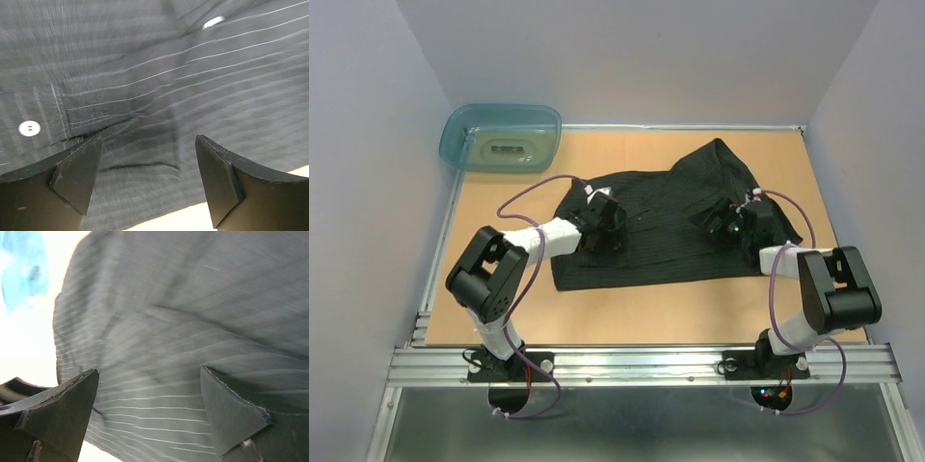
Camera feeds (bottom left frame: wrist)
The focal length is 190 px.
For the fingertips to be even with the striped cloth at (193,327), the arm must advance 0.041 meters.
Measured left/right from the fingertips, the striped cloth at (193,327) sits 0.039 meters right.
